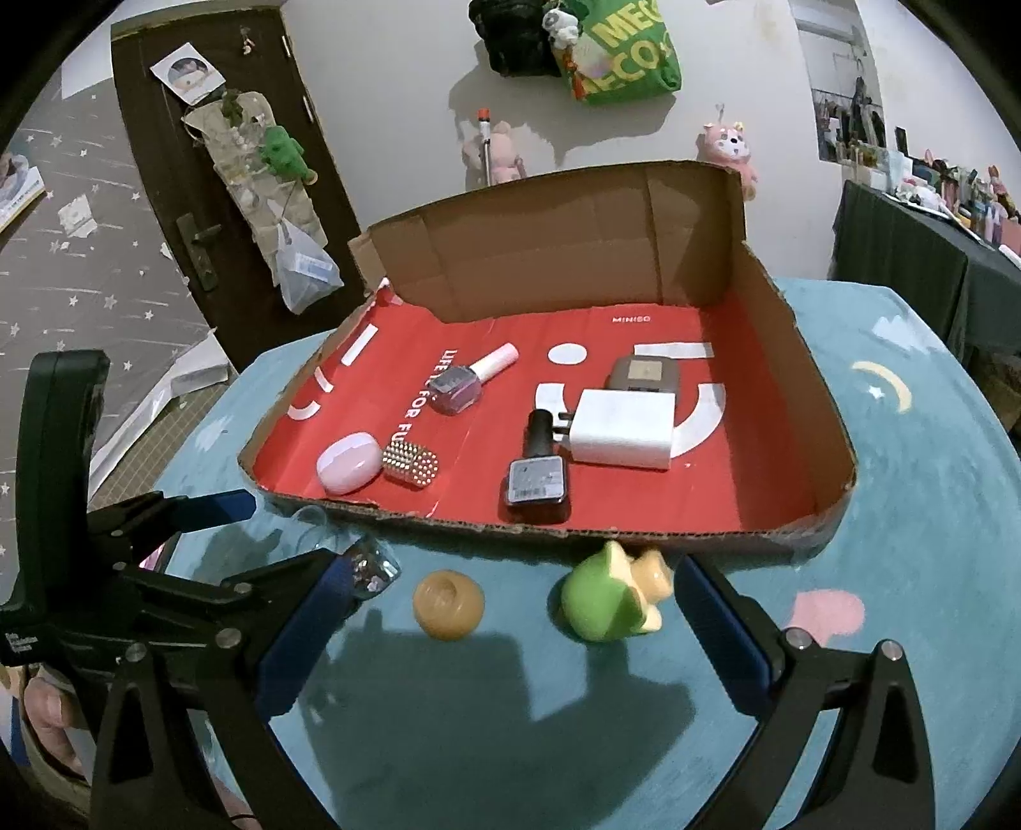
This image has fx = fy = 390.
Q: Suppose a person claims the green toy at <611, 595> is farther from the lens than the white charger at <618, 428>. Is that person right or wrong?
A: Wrong.
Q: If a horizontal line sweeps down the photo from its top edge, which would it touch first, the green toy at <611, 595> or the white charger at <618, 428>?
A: The white charger.
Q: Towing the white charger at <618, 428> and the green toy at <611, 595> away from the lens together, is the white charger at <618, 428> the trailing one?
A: No.
